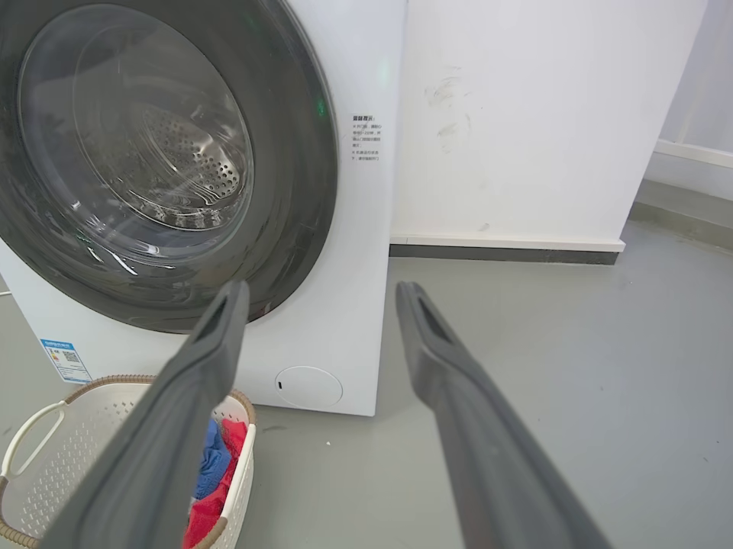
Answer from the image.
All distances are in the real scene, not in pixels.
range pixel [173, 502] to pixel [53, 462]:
61.4 centimeters
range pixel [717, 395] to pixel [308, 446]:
78.1 centimeters
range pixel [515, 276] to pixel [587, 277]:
19.2 centimeters
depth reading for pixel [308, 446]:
63.4 centimeters
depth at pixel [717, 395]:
77.8 centimeters
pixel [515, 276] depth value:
110.3 centimeters
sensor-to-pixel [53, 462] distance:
46.3 centimeters
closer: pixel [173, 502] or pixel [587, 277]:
Pixel [173, 502]
